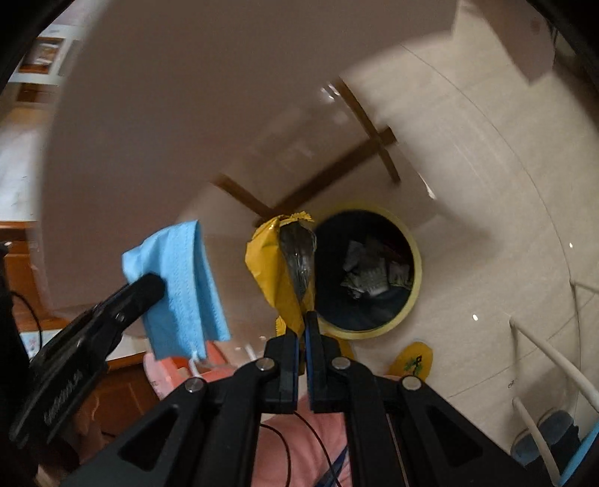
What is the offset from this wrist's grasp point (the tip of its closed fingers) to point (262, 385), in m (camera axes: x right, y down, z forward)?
(-0.015, 0.009, -0.058)

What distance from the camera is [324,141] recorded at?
0.669 metres

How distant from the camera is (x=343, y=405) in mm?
65

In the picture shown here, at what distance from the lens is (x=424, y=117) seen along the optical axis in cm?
49.5

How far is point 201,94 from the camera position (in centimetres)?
9.2

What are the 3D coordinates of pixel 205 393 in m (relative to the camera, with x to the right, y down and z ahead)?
(-0.032, 0.045, 0.062)

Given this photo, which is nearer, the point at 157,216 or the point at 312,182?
the point at 157,216

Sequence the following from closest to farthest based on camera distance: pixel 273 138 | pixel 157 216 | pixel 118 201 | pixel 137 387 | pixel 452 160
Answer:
pixel 118 201 < pixel 157 216 < pixel 452 160 < pixel 273 138 < pixel 137 387

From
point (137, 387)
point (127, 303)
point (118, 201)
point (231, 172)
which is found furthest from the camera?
point (137, 387)

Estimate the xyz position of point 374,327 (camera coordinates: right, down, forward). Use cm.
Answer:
(13.1, 12.6, 37.7)

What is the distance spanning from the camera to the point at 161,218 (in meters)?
0.180

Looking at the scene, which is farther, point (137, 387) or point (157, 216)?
point (137, 387)

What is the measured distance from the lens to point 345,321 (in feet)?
1.445

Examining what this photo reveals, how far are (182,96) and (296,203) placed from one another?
1.460 ft

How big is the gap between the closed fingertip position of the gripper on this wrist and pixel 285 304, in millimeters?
37

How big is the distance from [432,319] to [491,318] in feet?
0.578

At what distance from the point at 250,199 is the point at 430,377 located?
2.222 feet

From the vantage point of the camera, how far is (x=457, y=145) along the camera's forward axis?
0.459 metres

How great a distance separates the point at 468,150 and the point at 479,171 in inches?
2.65

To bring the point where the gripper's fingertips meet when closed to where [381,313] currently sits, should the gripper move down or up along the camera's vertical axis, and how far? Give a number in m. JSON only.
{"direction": "down", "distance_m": 0.089}

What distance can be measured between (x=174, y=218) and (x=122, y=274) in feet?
0.377

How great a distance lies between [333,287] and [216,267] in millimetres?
559

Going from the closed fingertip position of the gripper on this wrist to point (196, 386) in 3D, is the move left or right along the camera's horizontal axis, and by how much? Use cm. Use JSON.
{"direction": "left", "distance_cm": 3.7}

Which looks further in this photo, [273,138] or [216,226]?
[216,226]

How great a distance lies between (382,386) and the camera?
6.9 cm

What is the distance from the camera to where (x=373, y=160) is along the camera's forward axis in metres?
0.577

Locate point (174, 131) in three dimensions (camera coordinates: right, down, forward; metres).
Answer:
(-0.075, -0.074, 0.106)
